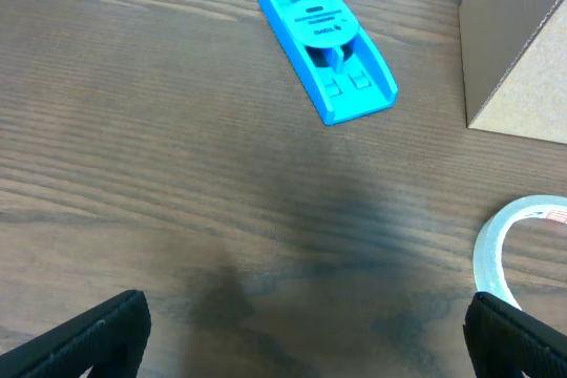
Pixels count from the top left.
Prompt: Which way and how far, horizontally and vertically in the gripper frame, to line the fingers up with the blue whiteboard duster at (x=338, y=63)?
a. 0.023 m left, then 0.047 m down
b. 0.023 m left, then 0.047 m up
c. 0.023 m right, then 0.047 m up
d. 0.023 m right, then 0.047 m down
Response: c. 0.023 m right, then 0.047 m up

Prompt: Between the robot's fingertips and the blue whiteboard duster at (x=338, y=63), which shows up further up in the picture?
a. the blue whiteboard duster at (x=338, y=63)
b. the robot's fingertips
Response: a. the blue whiteboard duster at (x=338, y=63)

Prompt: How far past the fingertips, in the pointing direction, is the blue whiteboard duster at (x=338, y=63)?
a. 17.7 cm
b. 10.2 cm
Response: a. 17.7 cm

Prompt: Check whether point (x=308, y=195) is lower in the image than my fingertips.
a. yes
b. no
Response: b. no

